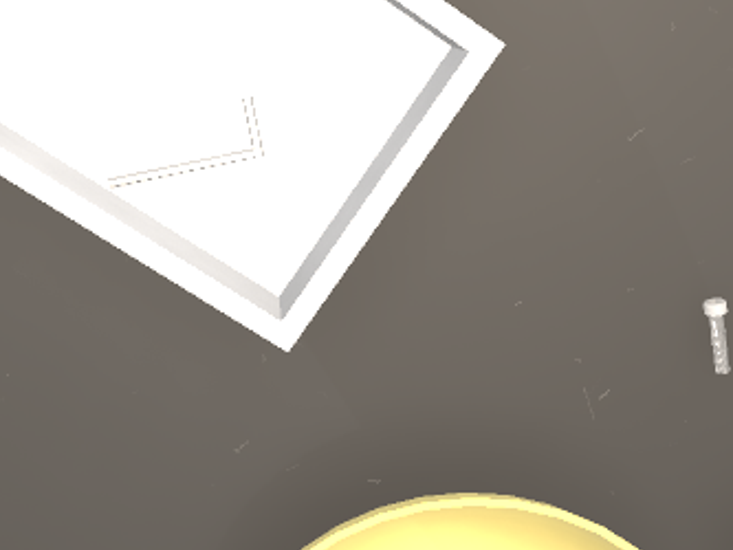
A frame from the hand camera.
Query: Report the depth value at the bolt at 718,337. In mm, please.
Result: 391
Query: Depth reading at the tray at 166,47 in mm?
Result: 342
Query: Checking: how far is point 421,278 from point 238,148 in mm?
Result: 83
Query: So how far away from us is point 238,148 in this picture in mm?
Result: 354
